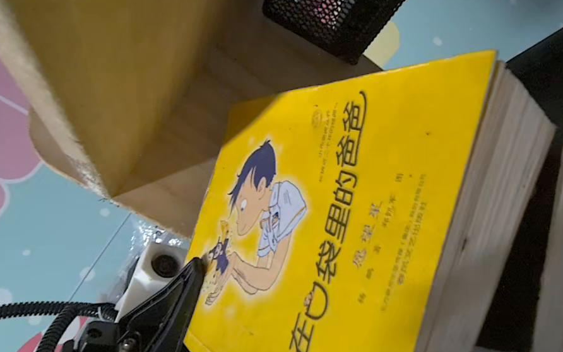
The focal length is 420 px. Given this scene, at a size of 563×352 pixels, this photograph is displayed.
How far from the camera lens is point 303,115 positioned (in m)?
0.220

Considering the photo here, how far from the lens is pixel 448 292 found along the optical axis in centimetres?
11.7

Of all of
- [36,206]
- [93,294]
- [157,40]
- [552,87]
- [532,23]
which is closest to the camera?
[552,87]

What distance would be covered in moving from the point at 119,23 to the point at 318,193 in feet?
0.295

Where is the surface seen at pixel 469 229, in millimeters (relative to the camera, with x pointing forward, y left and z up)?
(119, -57, -15)

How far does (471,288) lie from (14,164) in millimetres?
831

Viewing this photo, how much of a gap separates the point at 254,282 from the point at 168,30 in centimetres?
11.5

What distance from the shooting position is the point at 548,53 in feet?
0.599

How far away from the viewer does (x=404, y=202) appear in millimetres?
135

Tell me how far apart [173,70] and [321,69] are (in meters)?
0.134

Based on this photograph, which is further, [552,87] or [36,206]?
[36,206]

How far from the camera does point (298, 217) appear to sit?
0.639 feet

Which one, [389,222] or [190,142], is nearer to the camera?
[389,222]

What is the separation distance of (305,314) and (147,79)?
5.11 inches

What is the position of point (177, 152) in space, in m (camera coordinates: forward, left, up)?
(0.321, 0.066, 0.015)

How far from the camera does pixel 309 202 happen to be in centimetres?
19.0

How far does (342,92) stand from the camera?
191 mm

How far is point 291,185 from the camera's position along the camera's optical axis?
0.210m

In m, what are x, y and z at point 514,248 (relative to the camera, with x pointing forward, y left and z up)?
(0.152, -0.092, -0.028)

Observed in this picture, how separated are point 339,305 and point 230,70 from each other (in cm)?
23.1

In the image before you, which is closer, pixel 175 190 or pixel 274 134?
pixel 274 134

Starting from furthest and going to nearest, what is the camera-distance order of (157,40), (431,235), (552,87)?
(157,40) > (552,87) > (431,235)

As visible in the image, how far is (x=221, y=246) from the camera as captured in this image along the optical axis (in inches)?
10.47
